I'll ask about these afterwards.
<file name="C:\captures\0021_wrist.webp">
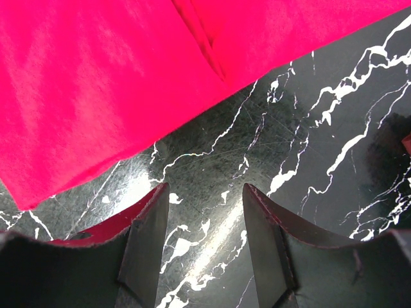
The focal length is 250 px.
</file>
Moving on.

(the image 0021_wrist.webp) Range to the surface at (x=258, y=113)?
about 0.215 metres
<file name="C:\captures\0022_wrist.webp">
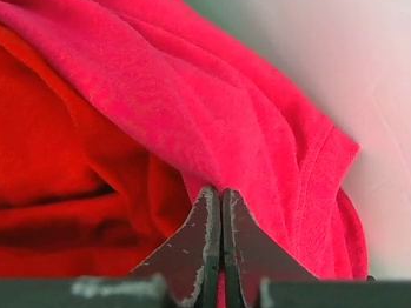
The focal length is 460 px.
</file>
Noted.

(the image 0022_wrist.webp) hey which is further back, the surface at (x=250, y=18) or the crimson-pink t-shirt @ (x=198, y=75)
the surface at (x=250, y=18)
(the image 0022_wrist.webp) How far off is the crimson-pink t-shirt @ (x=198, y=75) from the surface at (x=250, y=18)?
about 0.114 metres
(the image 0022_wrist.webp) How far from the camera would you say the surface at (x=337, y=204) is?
about 0.240 metres
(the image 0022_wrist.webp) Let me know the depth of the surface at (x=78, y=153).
about 0.175 metres
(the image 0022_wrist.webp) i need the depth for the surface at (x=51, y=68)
about 0.163 metres
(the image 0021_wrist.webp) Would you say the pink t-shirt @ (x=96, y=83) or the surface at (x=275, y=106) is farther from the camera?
the surface at (x=275, y=106)
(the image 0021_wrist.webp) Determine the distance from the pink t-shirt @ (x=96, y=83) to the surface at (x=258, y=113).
about 0.128 metres
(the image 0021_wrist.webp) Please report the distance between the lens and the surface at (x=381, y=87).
about 0.225 metres
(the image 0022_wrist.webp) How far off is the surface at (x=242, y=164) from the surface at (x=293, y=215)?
about 0.042 metres
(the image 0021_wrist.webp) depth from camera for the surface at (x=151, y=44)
about 0.174 metres
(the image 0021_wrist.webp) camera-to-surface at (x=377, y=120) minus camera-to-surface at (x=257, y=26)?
about 0.042 metres
